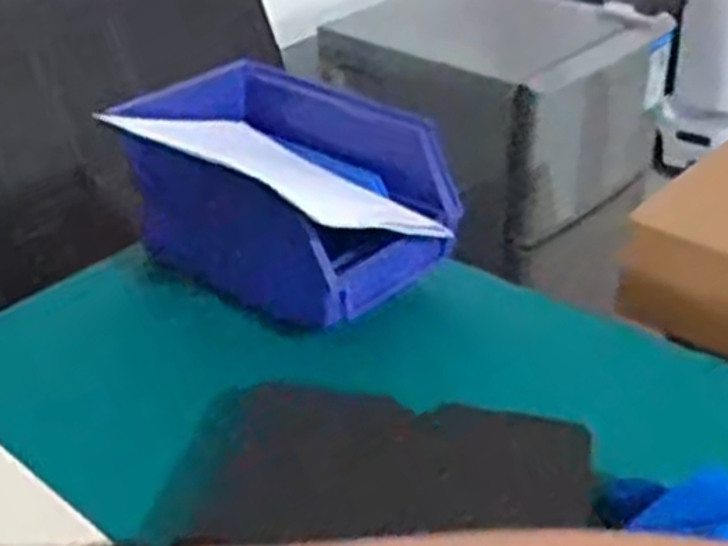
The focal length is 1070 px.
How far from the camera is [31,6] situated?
1.17 m

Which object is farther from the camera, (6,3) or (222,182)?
(6,3)

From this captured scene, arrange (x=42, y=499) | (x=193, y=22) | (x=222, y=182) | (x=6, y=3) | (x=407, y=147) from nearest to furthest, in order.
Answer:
(x=42, y=499), (x=222, y=182), (x=407, y=147), (x=6, y=3), (x=193, y=22)

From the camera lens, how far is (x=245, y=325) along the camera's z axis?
758mm

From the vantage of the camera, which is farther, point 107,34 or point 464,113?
point 464,113

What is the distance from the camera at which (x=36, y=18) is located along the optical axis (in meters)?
1.18

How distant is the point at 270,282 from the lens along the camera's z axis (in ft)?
2.38

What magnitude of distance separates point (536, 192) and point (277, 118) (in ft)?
2.14

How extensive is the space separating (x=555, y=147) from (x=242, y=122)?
656 mm

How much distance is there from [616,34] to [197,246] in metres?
0.90

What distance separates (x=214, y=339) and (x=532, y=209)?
0.75 meters

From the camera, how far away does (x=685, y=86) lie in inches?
91.85

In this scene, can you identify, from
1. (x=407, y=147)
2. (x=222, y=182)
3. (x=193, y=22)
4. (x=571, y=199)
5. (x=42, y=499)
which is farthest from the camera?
(x=571, y=199)

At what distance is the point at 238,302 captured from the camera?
2.481ft

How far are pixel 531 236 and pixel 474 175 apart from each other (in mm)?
112

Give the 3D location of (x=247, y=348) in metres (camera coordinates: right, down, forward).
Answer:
(-0.083, 0.053, 0.761)

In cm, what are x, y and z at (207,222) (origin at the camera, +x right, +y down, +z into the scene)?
(-10.5, -3.4, 72.3)

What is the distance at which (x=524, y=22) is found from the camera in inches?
57.63

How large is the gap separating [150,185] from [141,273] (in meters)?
0.08

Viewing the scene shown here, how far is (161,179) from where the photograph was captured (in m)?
0.72

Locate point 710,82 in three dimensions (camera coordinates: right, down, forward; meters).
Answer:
(0.726, -0.398, 2.300)

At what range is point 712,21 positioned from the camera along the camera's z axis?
7.385 ft

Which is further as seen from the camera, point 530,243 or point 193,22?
point 530,243
